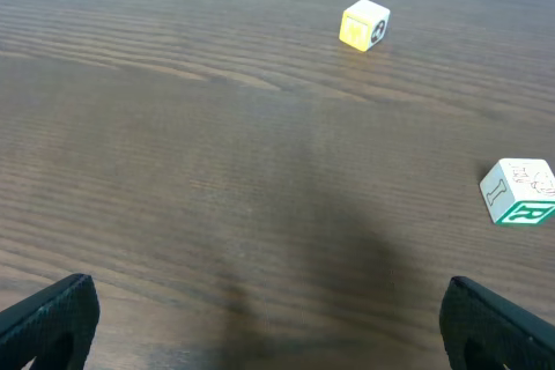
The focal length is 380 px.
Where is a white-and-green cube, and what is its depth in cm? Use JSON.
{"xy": [520, 192], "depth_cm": 21.6}
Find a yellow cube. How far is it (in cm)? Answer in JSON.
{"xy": [364, 26], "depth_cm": 32.6}
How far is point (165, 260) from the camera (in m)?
0.216
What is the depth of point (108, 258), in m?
0.216
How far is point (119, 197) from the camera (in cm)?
24.1
